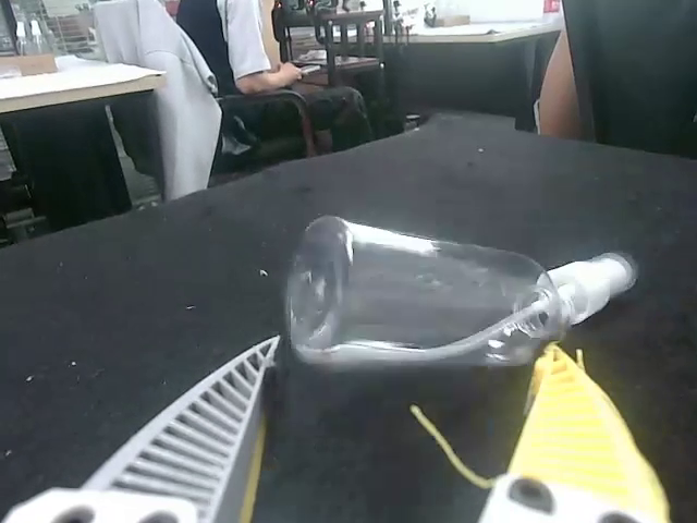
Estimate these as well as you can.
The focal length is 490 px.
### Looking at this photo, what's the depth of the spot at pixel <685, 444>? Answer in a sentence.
The camera depth at the spot at pixel <685, 444> is 15.9 centimeters.

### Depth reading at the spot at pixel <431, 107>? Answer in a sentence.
The distance from the camera to the spot at pixel <431, 107> comes out to 205.6 centimeters.

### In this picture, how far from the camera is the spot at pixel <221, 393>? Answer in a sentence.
Relative to the camera, the spot at pixel <221, 393> sits at a depth of 10.0 centimeters.

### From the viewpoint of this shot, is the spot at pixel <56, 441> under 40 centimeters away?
yes

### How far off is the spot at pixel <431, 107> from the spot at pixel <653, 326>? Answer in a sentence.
A straight line from the spot at pixel <653, 326> to the spot at pixel <431, 107> would be 197.0 centimeters long.

